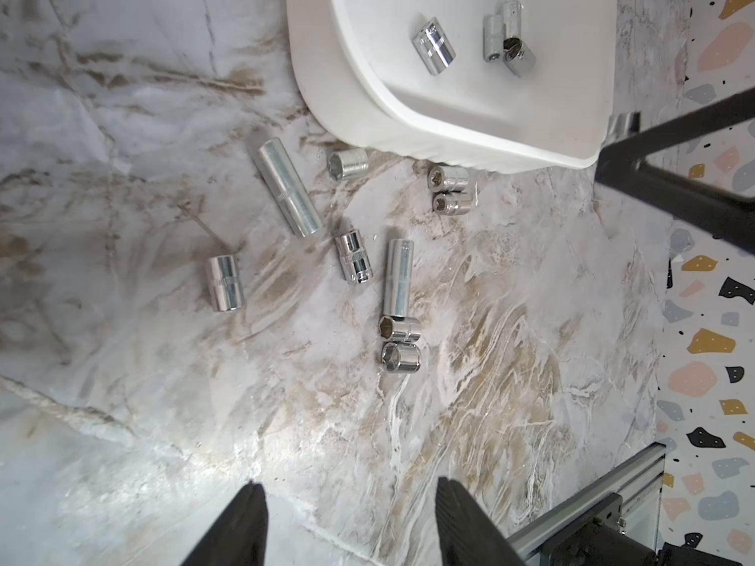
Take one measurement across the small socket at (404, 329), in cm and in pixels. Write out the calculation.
Real size ~ 2.9 cm
Edges: (378, 328), (421, 331)
Apparent size = sqrt((421 - 378)**2 + (331 - 328)**2) = 43 px
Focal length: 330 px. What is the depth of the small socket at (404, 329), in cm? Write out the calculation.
Depth = focal length * real size / apparent size = 330 * 2.9 / 43 = 22.3 cm
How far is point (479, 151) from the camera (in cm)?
18.7
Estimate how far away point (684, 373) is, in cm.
55.6
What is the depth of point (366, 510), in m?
0.233
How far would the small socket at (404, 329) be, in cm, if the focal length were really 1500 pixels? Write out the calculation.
Depth = focal length * real size / apparent size = 1500 * 2.9 / 43 = 101.2 cm
